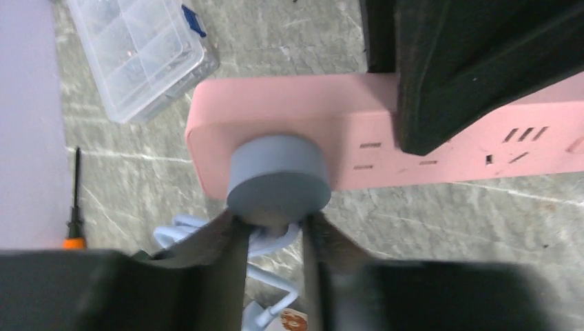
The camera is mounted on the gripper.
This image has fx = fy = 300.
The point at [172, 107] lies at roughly 0.348 m from the camera.
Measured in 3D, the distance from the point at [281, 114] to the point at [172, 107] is 0.291 m.
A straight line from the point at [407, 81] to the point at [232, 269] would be 0.075 m long.
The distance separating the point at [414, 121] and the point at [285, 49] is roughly 0.233 m.
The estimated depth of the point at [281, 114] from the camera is 0.096 m.
